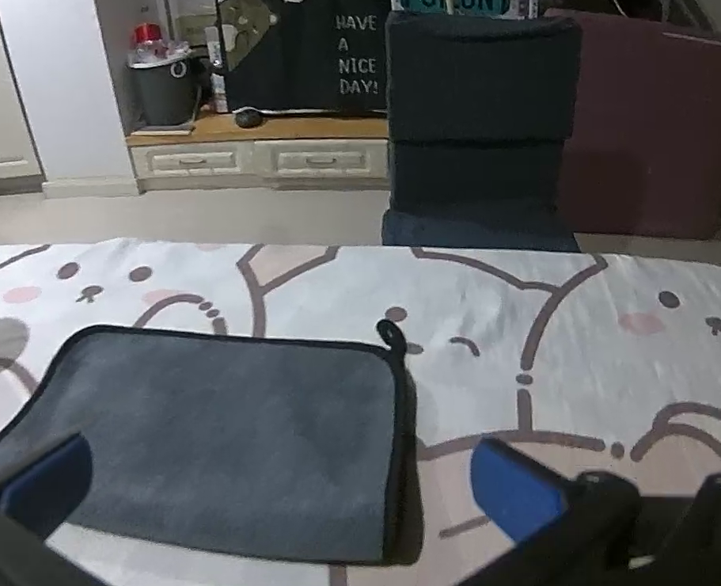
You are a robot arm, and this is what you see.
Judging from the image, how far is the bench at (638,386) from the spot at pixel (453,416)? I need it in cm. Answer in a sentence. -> The actual distance between the bench at (638,386) and the spot at pixel (453,416) is close to 16.1 centimeters.
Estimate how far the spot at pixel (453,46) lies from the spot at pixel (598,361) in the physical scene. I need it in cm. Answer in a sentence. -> A straight line from the spot at pixel (598,361) to the spot at pixel (453,46) would be 73.5 centimeters long.
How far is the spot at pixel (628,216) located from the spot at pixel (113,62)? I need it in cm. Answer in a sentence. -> The spot at pixel (113,62) lies at a distance from the spot at pixel (628,216) of about 192.0 centimeters.
